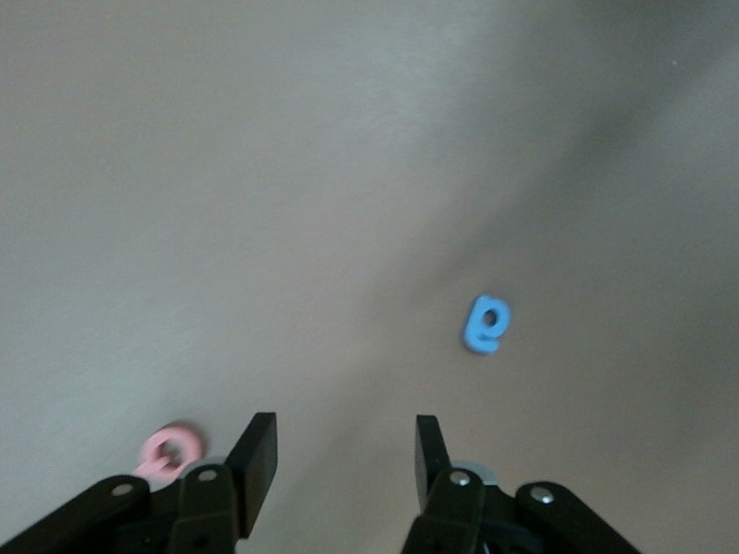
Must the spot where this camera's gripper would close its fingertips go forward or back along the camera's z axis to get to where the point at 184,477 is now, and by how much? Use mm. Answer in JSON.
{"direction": "back", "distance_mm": 50}

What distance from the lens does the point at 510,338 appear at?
0.933ft

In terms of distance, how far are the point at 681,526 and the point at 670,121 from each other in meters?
0.271

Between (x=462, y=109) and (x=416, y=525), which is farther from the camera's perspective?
(x=462, y=109)

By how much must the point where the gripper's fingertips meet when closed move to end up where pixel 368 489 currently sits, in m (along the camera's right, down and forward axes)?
(0.008, 0.071, 0.120)

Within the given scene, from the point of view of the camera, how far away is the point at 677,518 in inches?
11.93

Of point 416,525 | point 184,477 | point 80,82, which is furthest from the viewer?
point 80,82

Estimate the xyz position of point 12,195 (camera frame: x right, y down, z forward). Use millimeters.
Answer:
(-208, -50, 256)

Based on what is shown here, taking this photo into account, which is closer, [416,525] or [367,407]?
[416,525]

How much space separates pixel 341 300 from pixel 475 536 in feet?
0.636

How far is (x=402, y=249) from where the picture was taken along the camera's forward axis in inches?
10.83

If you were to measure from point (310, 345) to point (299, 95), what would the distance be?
0.492 feet

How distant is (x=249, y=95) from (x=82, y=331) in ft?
0.564

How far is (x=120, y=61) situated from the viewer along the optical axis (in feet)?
0.835

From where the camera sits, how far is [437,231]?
27.6 centimetres

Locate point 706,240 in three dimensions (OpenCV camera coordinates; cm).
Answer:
(21.8, -2.7, 29.0)

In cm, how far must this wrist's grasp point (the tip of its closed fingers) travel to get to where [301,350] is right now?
11.7

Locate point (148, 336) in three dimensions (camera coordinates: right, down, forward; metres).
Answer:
(-0.135, 0.033, 0.267)

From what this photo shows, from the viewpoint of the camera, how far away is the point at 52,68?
252 millimetres

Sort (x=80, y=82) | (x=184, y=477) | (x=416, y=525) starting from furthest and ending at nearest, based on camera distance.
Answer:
1. (x=80, y=82)
2. (x=184, y=477)
3. (x=416, y=525)

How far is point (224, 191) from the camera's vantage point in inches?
10.41

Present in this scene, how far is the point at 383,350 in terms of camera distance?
279mm

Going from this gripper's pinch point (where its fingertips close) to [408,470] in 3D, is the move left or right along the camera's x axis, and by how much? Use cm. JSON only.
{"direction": "right", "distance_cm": 3.3}

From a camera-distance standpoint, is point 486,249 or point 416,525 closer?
point 416,525

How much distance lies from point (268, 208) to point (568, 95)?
19.8 cm

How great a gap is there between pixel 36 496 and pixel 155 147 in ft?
0.731

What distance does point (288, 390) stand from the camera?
0.276 m
